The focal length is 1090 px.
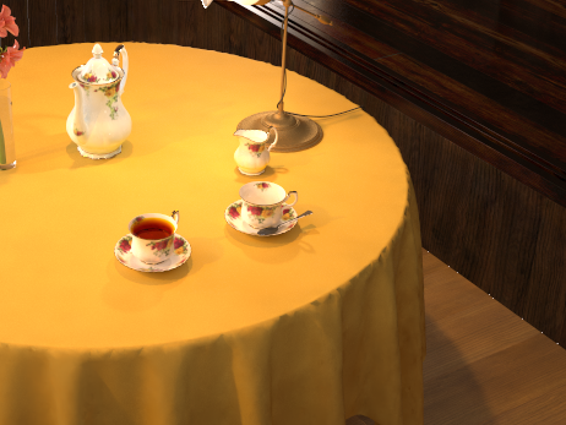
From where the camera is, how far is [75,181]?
224 centimetres

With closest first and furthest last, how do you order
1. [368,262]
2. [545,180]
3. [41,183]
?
[368,262]
[41,183]
[545,180]

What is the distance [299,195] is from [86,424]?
0.68 metres

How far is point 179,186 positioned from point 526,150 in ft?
3.84

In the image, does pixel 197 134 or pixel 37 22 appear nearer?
pixel 197 134

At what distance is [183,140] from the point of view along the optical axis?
2.43 m

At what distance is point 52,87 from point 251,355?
3.48 ft

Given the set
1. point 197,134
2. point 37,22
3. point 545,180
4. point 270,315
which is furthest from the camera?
point 37,22

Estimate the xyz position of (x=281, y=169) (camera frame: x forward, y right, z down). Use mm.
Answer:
(2340, -5, -92)

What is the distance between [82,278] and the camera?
1.95 m

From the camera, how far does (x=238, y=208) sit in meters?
2.16

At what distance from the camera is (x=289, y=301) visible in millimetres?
1939

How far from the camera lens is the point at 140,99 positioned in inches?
102

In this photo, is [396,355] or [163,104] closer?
[396,355]

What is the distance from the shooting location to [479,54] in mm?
3581

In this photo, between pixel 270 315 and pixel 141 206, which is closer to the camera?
pixel 270 315

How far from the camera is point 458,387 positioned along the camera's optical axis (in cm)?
285

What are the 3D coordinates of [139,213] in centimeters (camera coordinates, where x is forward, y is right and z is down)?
(216, -29, 0)

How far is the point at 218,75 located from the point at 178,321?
1019 mm

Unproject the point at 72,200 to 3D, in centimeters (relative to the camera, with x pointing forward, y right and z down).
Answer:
(218, -43, -2)

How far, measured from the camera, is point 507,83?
339 cm

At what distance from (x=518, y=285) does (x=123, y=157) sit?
1.28 meters

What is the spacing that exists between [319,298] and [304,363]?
0.13 metres
